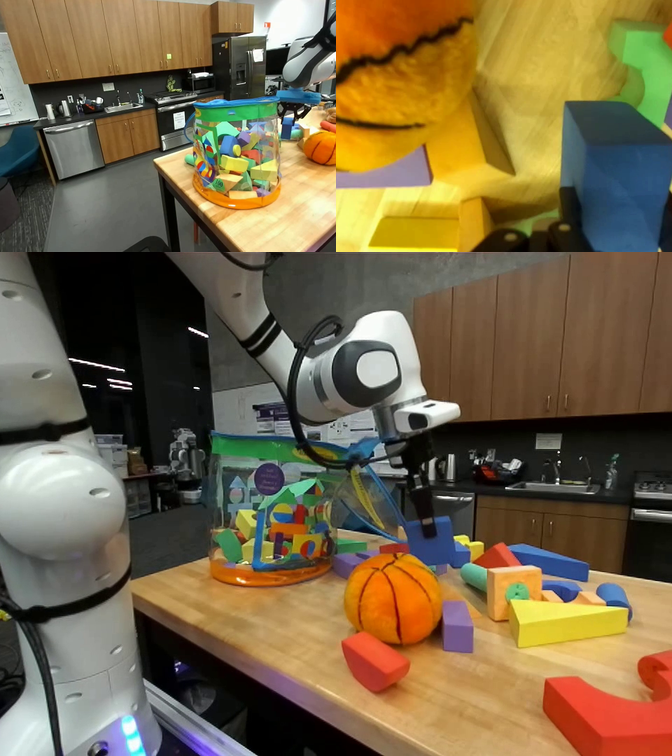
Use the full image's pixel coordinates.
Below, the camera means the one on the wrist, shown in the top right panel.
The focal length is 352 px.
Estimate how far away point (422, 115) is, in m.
0.162
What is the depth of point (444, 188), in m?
0.291
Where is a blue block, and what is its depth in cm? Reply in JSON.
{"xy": [629, 178], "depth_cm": 13.5}
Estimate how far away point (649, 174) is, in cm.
13.6
